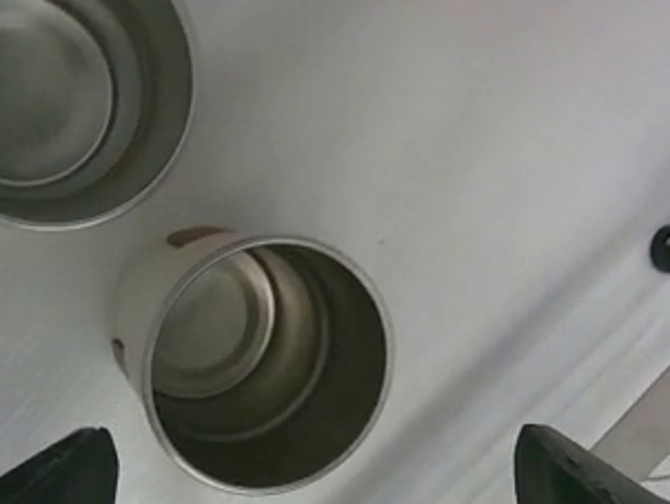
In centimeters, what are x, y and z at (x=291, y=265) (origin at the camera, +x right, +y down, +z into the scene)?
(-1.5, 0.5, 29.6)

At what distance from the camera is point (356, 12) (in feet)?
1.108

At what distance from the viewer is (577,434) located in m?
0.408

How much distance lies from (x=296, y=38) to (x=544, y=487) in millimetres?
235

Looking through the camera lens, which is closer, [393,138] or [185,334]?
[185,334]

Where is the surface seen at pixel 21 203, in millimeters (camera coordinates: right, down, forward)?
(-87, -13, 240)

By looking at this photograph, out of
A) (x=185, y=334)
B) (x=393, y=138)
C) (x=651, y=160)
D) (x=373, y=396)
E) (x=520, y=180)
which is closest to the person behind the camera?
(x=373, y=396)

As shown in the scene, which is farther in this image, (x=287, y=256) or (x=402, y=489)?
(x=402, y=489)

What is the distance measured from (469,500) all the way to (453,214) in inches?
5.11

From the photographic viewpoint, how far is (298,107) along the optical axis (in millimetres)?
332

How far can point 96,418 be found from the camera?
1.021 ft

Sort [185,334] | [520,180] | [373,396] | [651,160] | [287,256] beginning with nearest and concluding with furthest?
1. [373,396]
2. [287,256]
3. [185,334]
4. [520,180]
5. [651,160]

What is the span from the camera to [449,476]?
1.247 ft

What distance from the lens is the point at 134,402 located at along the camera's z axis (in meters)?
0.316

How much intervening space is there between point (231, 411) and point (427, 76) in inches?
6.02

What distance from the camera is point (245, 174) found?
326 millimetres

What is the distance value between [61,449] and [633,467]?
26.3 cm

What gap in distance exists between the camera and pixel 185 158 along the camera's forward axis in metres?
0.316

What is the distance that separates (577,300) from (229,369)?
6.65 inches

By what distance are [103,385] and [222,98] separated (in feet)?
0.369

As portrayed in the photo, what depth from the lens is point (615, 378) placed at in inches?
16.29

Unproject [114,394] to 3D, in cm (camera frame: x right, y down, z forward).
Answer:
(-8.1, 5.2, 31.3)

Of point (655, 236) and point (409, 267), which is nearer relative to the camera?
point (409, 267)
